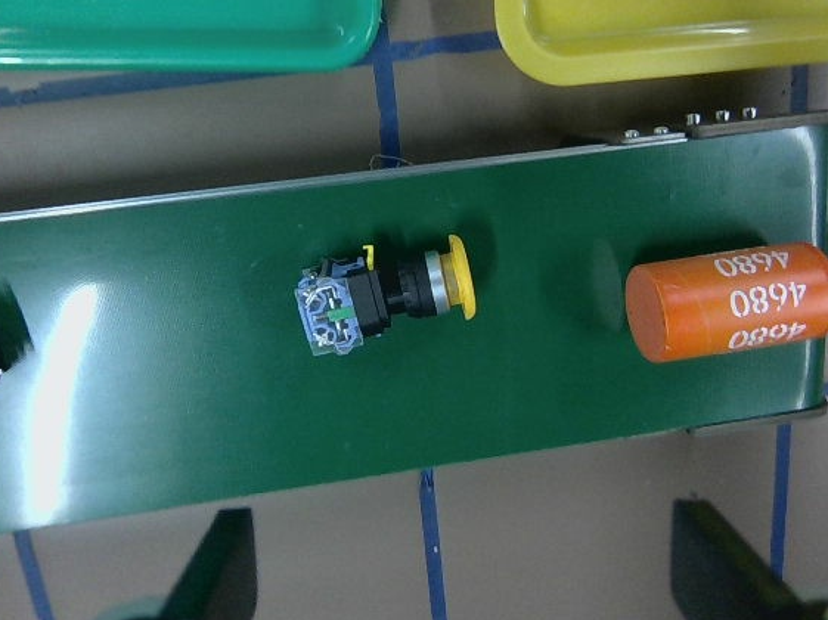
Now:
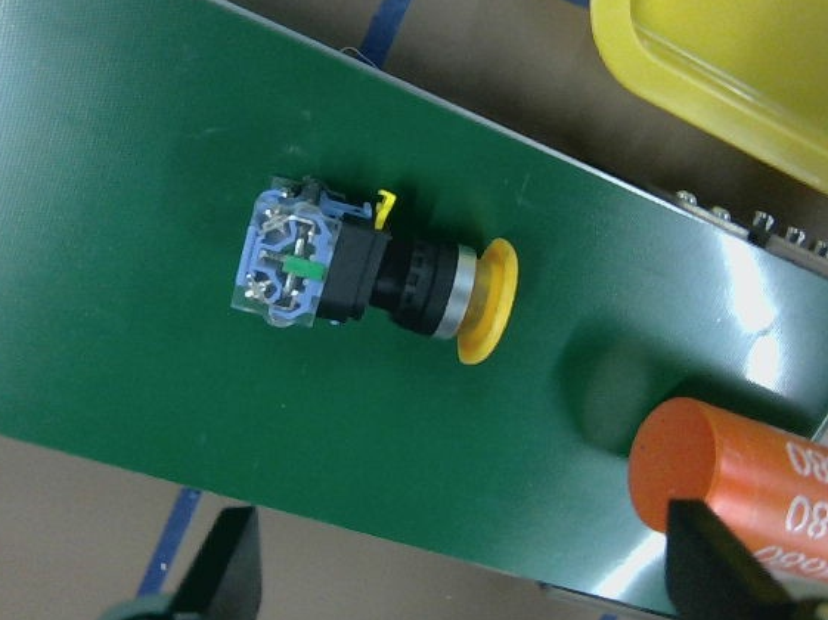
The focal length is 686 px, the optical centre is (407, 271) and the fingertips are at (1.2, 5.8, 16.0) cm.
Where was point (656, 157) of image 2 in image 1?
[613, 109]
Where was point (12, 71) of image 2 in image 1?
[136, 289]
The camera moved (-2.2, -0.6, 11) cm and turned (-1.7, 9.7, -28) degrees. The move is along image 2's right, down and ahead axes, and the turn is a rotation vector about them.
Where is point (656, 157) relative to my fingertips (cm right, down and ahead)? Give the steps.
In image 1: (613, 109)
Lens distortion: small
Without the rotation = (613, 109) rotated by (1.7, -9.7, 28) degrees = (550, 180)
Disparity in x = 550 - 656 = -106 px
Pixels from centre = 550 - 407 = 143 px
Depth = (focal length * move right - pixels from centre * move ahead) / disparity = (686 * (-2.2) - 143 * 11) / (-106) = (-1509.2 - 1573) / (-106) = -3082.2 / (-106) = 29.1 cm
Right of the camera = (x - centre x) * depth / focal length = (656 - 407) * 29.1 / 686 = 10.6 cm
Down from the camera = (y - centre y) * depth / focal length = (157 - 271) * 29.1 / 686 = -4.8 cm
From the fingertips = (right, down, depth) - fingertips = (10.6, -4.8, 29.1) - (1.2, 5.8, 16.0) = (9.4, -10.6, 13.1) cm
Between the fingers? no
